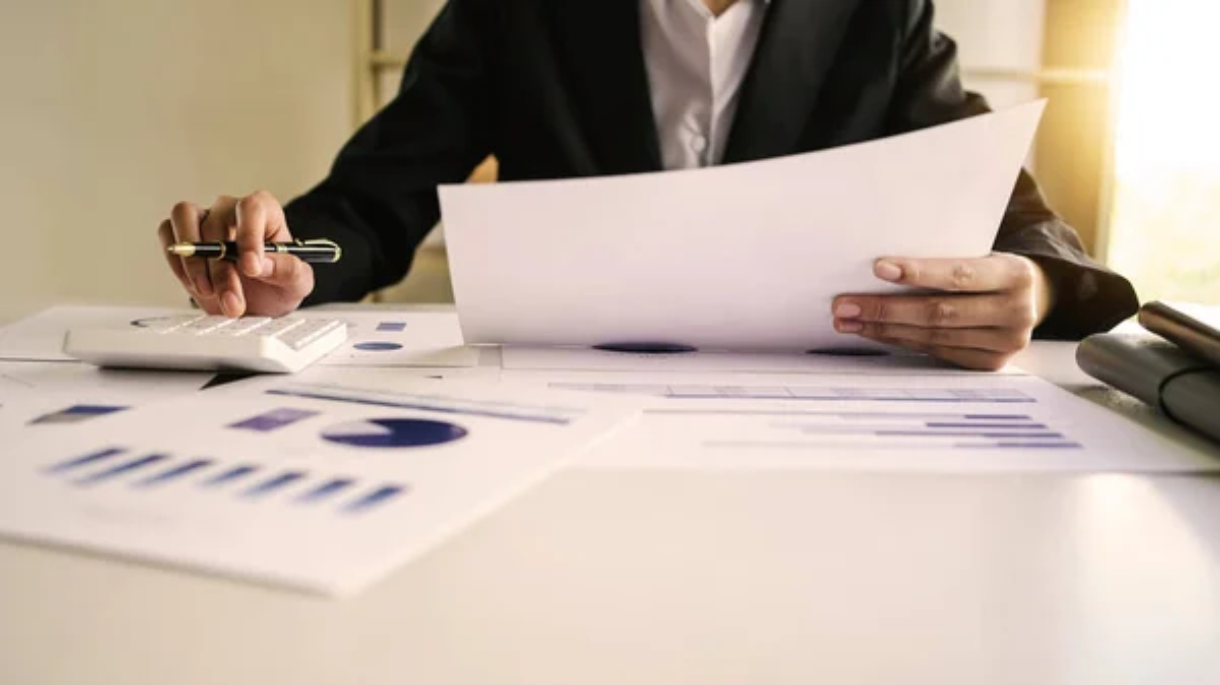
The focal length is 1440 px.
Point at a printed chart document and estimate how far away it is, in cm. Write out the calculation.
Location: (724, 240)
Endpoints: (456, 289), (1013, 183)
Span in the image = √((1013 - 456)² + (289 - 183)²) = 567 px
Actual span ≈ 30.0 cm
Depth = focal length × actual span / span in the image = 1440 × 30.0 / 567 = 76.2 cm
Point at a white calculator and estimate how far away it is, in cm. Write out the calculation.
Location: (210, 342)
Endpoints: (64, 346), (346, 338)
Span in the image = √((346 - 64)² + (346 - 338)²) = 282 px
Actual span ≈ 14.2 cm
Depth = focal length × actual span / span in the image = 1440 × 14.2 / 282 = 72.5 cm
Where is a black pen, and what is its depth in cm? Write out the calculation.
Location: (269, 246)
Endpoints: (165, 248), (342, 251)
Span in the image = √((342 - 165)² + (251 - 248)²) = 177 px
Actual span ≈ 10.7 cm
Depth = focal length × actual span / span in the image = 1440 × 10.7 / 177 = 87.1 cm
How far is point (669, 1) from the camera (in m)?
1.156
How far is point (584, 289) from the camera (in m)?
0.780
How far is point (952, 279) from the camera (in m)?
0.778
